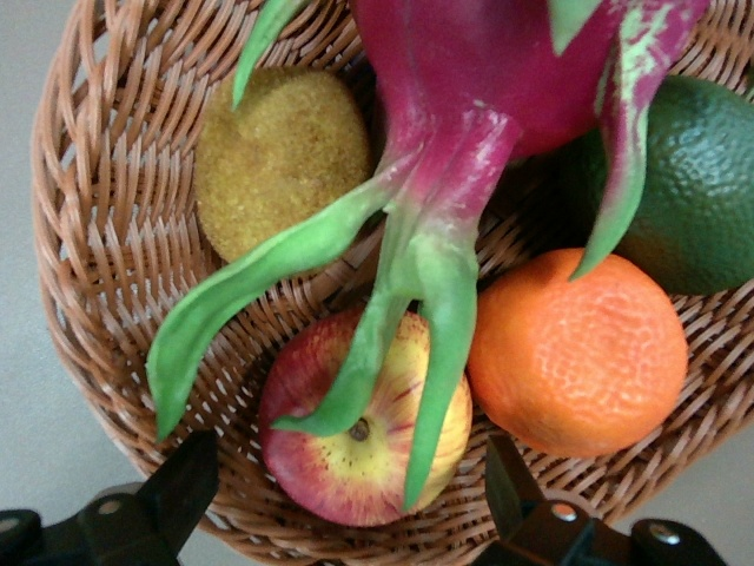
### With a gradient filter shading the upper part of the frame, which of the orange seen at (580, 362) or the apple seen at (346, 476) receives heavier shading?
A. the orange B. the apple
A

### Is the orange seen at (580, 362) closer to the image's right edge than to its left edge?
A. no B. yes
B

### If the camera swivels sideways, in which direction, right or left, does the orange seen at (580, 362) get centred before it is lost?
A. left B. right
B

